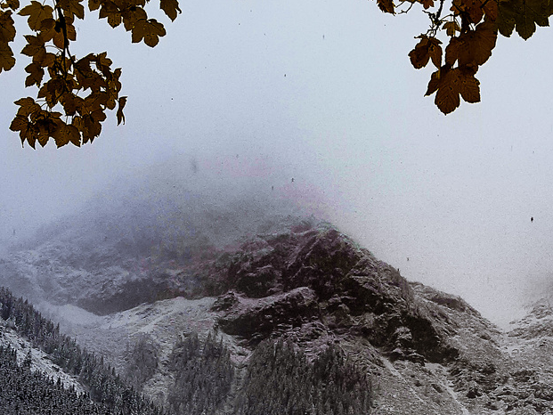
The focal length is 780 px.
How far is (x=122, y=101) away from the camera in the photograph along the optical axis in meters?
3.68

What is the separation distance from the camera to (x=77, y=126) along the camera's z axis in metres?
3.58

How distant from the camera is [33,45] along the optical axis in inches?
143

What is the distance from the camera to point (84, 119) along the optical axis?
363 centimetres

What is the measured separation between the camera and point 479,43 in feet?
5.26
